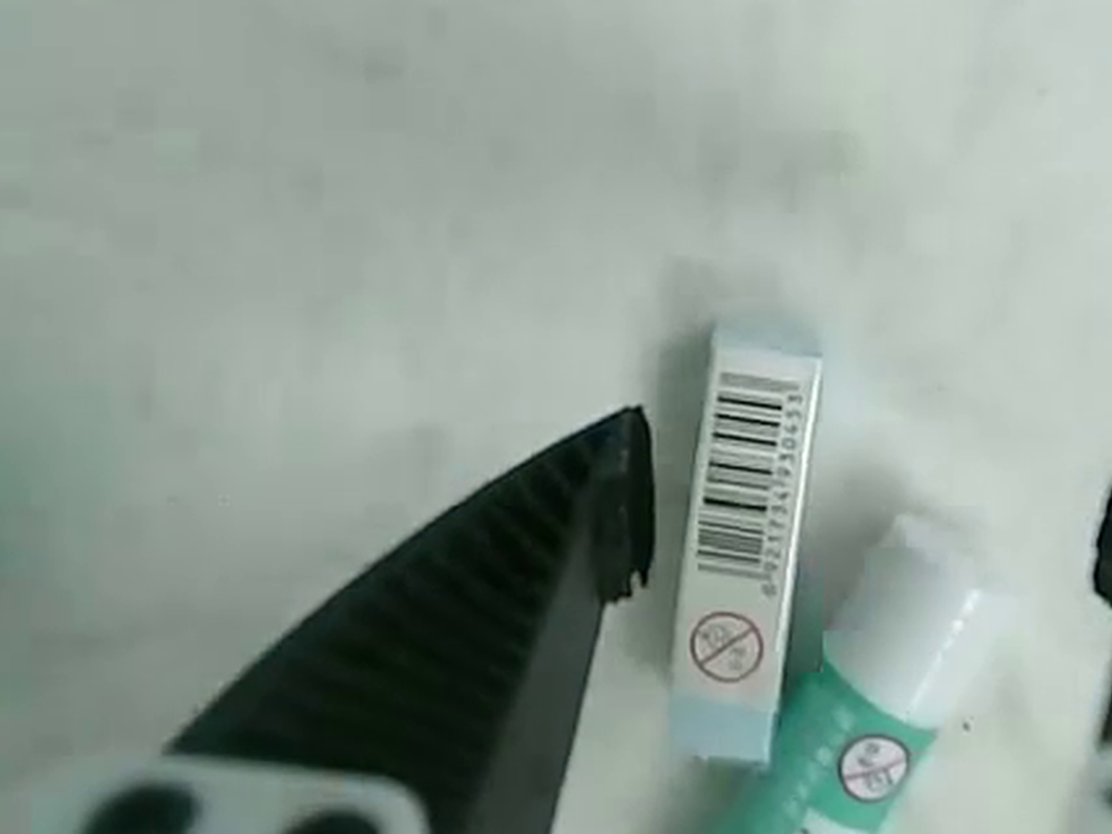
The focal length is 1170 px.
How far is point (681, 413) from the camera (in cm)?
17.8
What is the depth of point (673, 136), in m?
0.173
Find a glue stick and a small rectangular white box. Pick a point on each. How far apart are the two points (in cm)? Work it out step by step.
Glue stick: pixel (860, 736), depth ≈ 16.6 cm
Small rectangular white box: pixel (746, 546), depth ≈ 16.8 cm
Difference across the image ≈ 3.1 cm
Depth difference = 16.8 - 16.6 = 0.2 cm
Straight-line distance = √(difference across the image² + depth difference²) = √(3.1² + 0.2²) = 3.1 cm
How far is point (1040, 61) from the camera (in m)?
0.169
